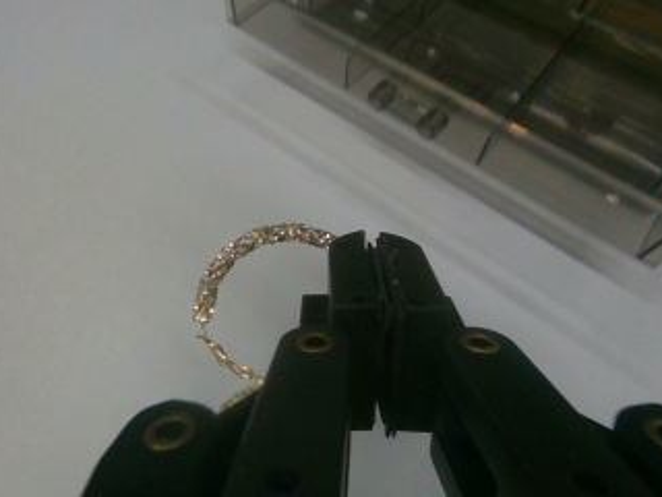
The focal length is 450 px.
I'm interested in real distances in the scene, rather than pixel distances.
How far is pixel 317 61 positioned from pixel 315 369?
18.2 centimetres

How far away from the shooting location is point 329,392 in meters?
0.062

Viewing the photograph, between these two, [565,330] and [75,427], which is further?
[565,330]

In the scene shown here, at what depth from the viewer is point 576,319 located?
0.200 metres

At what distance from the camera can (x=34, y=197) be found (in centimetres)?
21.5

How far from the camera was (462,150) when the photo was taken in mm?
193

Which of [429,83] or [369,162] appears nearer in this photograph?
[429,83]

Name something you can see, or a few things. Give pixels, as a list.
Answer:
- bracelet [245,272]

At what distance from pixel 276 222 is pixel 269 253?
0.056 feet

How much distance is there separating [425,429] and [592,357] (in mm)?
146

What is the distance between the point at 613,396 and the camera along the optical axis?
18.3 cm

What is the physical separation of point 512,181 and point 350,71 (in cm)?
8.6

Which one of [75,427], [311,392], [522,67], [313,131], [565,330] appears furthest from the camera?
[313,131]

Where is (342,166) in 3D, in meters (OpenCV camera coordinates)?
(0.006, -0.043, 0.235)

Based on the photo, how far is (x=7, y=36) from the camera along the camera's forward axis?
0.892 ft

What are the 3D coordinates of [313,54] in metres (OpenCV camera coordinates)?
(-0.008, -0.092, 0.212)

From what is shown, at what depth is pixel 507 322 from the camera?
0.646 ft

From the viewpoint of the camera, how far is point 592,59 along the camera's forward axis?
19.8 cm
